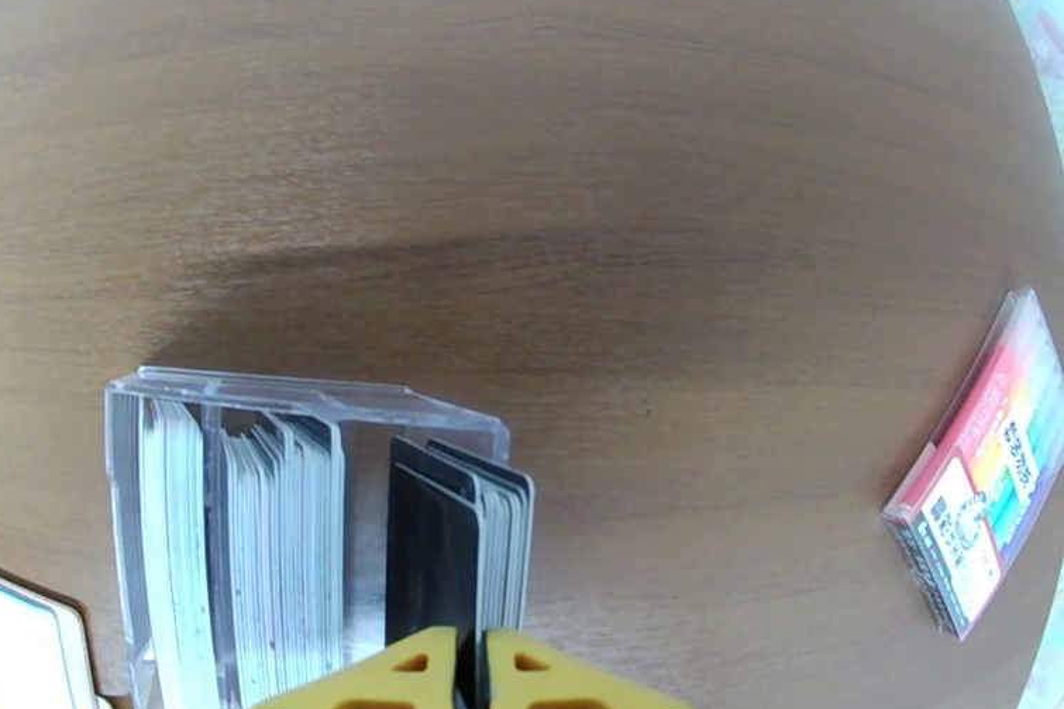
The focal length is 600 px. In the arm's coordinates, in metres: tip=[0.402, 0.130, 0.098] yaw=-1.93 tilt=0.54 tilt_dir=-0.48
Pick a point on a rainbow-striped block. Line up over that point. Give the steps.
Rainbow-striped block: pixel (980, 475)
Going straight down, the gripper lands at: (478, 512)
Gap right in the image ~ 0.205 m
Gap up in the image ~ -0.004 m
Image right, in the arm's axes = (cos(yaw), sin(yaw)) = (cos(-1.93), sin(-1.93)) = (-0.352, -0.936)
Image up, in the arm's axes = (-sin(yaw), cos(yaw)) = (0.936, -0.352)
Move = gap right * image right + gap up * image up = 0.205 * (-0.352, -0.936) + (-0.004) * (0.936, -0.352) = (-0.076, -0.190) m
Goal = tip + move = (0.402, 0.130) + (-0.076, -0.190) = (0.326, -0.060) m
Length of the move = sqrt((-0.076)**2 + (-0.190)**2) = 0.205 m
Already lined up (within 0.02 m)? 0.205 >= 0.02, so no
